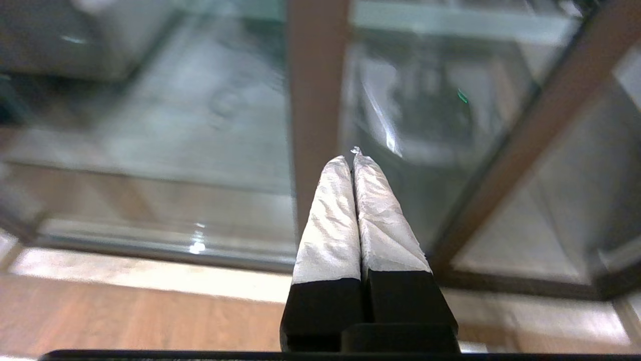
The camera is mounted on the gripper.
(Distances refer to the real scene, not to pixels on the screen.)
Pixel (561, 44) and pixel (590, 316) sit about 0.972 meters from each other.
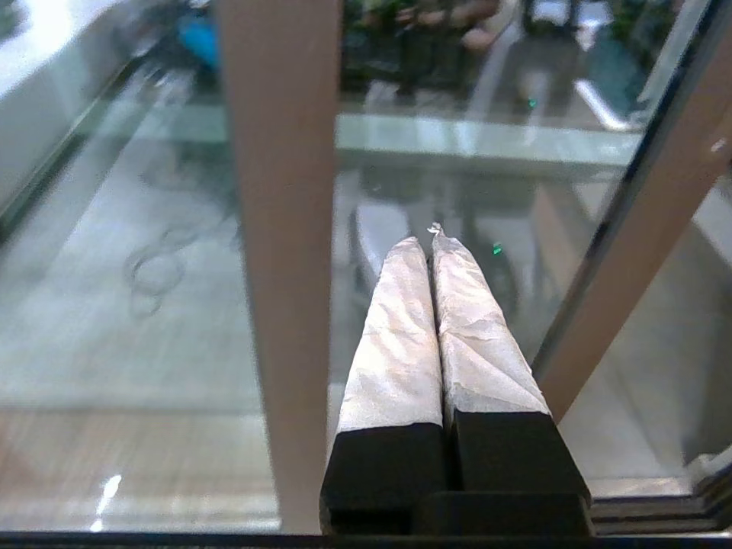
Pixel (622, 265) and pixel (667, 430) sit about 1.010 meters from each other.
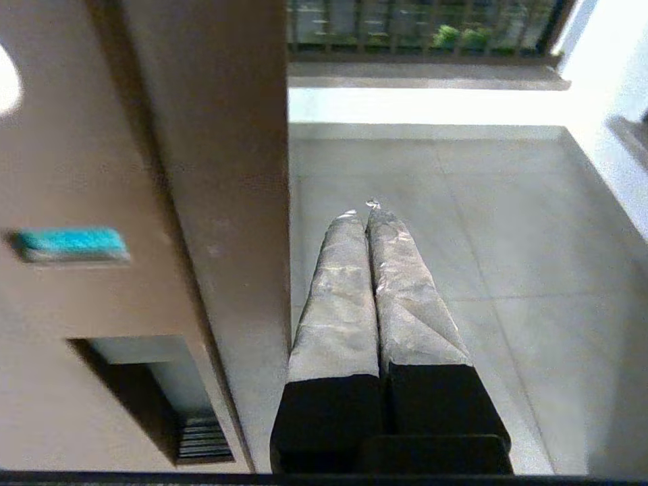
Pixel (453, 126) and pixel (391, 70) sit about 0.339 meters from each other.
